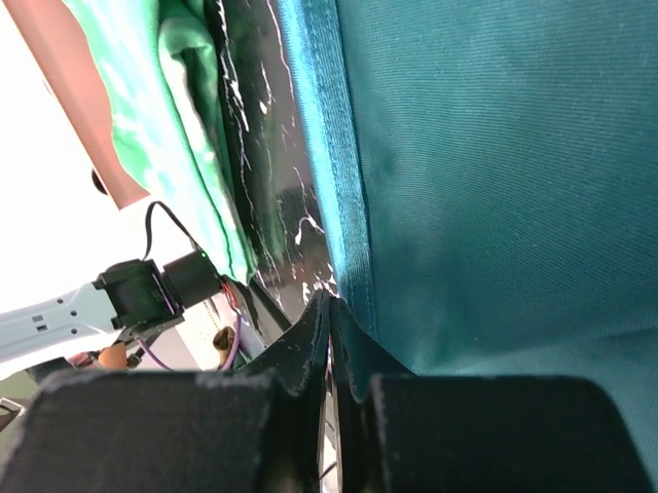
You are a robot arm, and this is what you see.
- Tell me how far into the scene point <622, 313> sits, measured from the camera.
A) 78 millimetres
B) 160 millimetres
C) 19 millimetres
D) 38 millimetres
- A
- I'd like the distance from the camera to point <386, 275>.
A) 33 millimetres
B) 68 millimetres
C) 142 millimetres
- C
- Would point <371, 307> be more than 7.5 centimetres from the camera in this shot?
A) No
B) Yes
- B
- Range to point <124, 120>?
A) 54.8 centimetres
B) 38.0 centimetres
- B
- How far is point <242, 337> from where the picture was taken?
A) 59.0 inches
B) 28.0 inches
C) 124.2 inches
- B
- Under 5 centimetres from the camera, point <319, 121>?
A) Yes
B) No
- B
